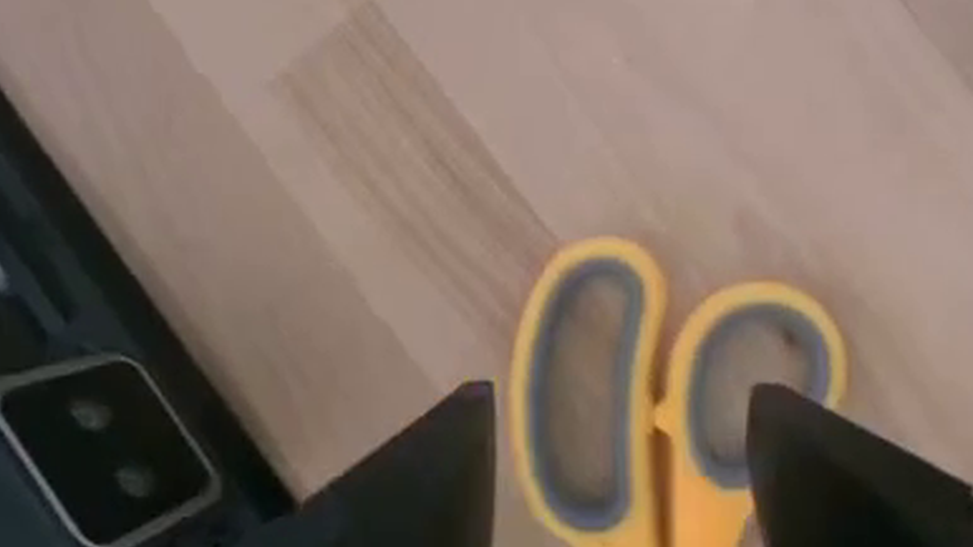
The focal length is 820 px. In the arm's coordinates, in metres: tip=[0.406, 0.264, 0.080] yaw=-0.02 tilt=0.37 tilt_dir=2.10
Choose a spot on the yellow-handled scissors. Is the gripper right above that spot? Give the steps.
Yellow-handled scissors: at (669, 399)
Where the gripper would land: (660, 349)
Gap right in the image ≈ 0.002 m
Gap up in the image ≈ -0.011 m
Image right, in the arm's axes = (cos(yaw), sin(yaw)) = (cos(-0.02), sin(-0.02)) = (1.000, -0.020)
Image up, in the arm's axes = (-sin(yaw), cos(yaw)) = (0.020, 1.000)
Move = gap right * image right + gap up * image up = 0.002 * (1.000, -0.020) + (-0.011) * (0.020, 1.000) = (0.002, -0.011) m
Target = tip + move = (0.406, 0.264) + (0.002, -0.011) = (0.408, 0.253) m
Distance to move = sqrt(0.002^2 + (-0.011)^2) = 0.011 m
Lined up (within 0.02 m)? 0.011 < 0.02, so yes
